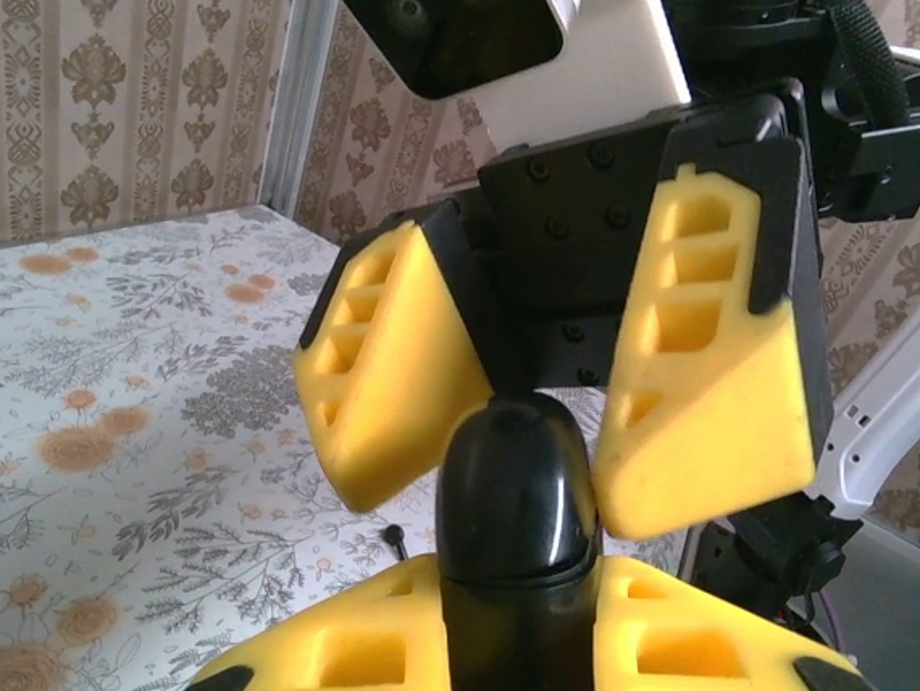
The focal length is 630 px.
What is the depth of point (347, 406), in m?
0.12
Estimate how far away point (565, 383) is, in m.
0.18
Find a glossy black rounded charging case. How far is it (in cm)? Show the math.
Location: (517, 554)
Opposite edges: (440, 572), (596, 567)
Apparent size = sqrt((596 - 440)^2 + (572 - 567)^2) = 156 px
Actual size ≈ 1.9 cm
Distance = focal length * actual size / apparent size = 630 * 1.9 / 156 = 7.7 cm
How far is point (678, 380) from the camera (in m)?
0.09
